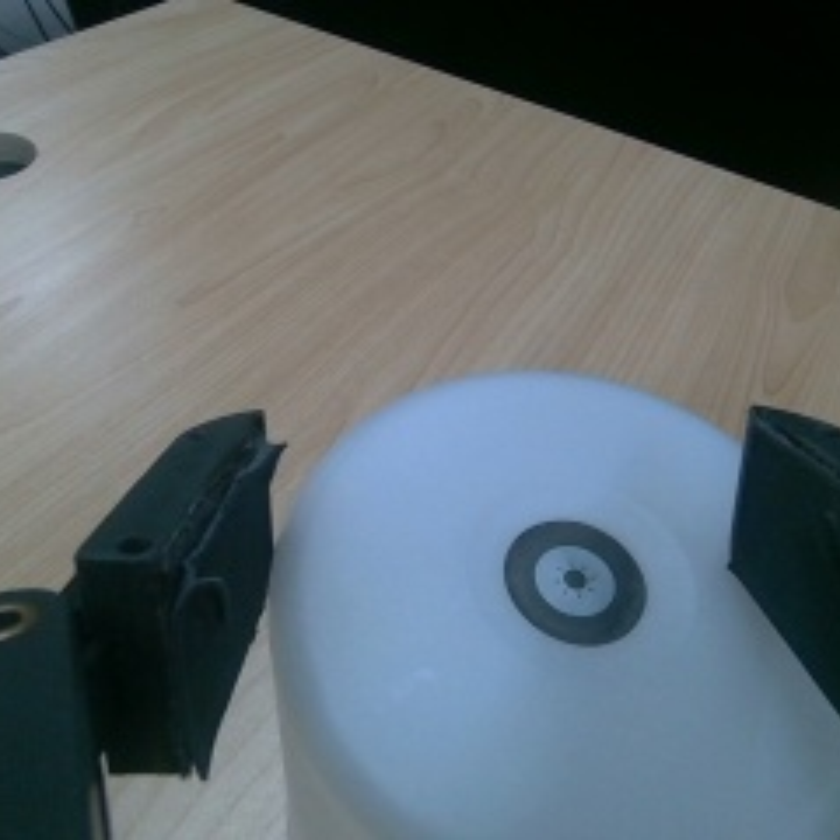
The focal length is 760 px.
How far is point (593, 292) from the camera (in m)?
0.345
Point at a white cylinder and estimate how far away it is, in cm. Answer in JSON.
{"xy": [540, 673], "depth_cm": 9.8}
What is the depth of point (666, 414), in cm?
11.2
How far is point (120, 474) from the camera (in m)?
0.250
